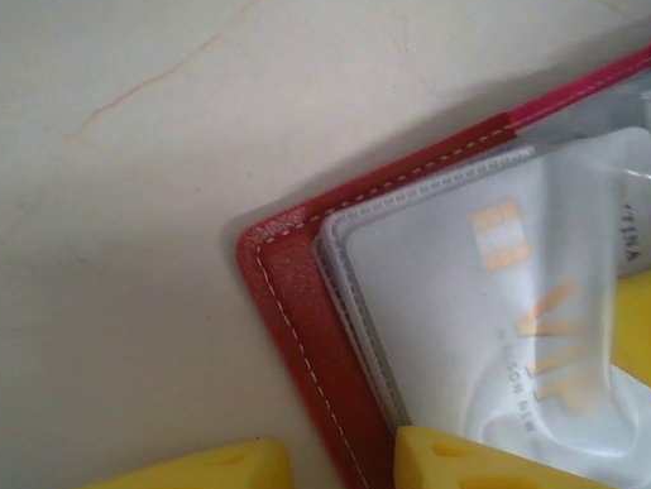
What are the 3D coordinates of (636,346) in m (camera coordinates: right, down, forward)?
(0.058, 0.019, 0.091)

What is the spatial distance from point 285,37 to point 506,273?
2.29 inches

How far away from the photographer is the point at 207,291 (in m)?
0.083

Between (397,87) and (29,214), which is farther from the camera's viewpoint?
(397,87)

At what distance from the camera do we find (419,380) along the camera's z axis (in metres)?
0.091

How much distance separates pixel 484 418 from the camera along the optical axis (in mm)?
95

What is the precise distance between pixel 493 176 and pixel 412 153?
0.61 inches

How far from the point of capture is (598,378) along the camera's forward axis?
0.336 feet

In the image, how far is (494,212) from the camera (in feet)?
0.299

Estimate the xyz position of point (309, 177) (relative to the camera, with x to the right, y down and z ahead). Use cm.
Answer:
(-0.3, -1.2, 8.9)

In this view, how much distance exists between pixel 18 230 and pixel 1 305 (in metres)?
0.011

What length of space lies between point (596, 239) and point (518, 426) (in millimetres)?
40

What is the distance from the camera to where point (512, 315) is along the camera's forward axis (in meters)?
0.094

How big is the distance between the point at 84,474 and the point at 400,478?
0.173ft

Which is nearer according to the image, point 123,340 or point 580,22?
point 123,340

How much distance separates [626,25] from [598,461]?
0.325 feet

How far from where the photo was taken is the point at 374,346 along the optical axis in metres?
0.090

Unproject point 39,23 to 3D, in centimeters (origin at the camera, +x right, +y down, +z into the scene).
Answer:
(-4.2, -3.2, 7.4)

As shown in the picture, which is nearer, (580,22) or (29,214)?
(29,214)

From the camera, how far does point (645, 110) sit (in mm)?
112

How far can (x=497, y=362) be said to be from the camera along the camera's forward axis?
0.309 ft
